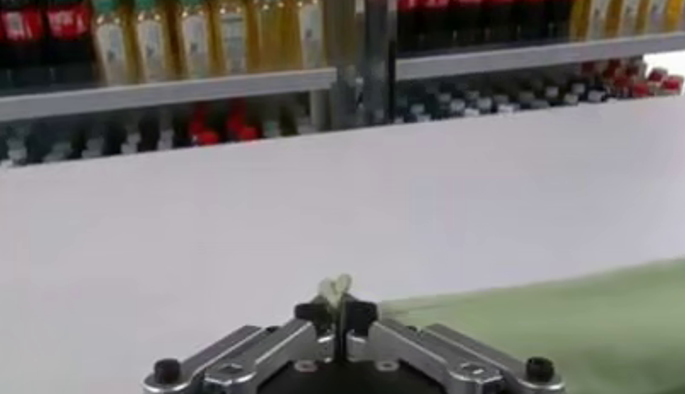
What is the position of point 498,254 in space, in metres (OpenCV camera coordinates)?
(0.101, 0.037, 0.375)

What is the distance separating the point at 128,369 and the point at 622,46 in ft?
4.12

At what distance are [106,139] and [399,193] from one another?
89.9 centimetres

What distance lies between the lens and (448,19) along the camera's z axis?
1.13 m

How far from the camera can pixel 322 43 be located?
1.06 m

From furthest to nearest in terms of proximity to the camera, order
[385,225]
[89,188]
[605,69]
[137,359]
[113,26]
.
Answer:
[605,69] → [113,26] → [89,188] → [385,225] → [137,359]

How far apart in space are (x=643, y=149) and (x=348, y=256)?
327mm

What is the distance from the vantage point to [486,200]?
44.3 centimetres

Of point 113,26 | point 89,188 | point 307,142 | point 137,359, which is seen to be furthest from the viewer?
point 113,26

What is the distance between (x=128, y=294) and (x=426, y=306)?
17.6cm

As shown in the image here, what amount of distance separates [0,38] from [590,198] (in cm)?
93.6

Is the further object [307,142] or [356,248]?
[307,142]

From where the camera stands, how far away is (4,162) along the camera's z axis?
0.99 m

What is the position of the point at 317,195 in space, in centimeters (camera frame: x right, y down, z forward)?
(-2.1, -0.2, 44.5)

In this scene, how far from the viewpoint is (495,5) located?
1.13m

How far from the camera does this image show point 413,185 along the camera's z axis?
463 mm

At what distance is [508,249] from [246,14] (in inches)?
31.12

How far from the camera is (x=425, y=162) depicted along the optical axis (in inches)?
19.72

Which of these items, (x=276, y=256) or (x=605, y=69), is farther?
(x=605, y=69)

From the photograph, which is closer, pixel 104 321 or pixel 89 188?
pixel 104 321

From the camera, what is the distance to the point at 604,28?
1.23 metres

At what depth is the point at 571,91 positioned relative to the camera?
1.41m

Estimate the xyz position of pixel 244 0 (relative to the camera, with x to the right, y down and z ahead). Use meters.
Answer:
(-0.186, -0.369, 1.029)
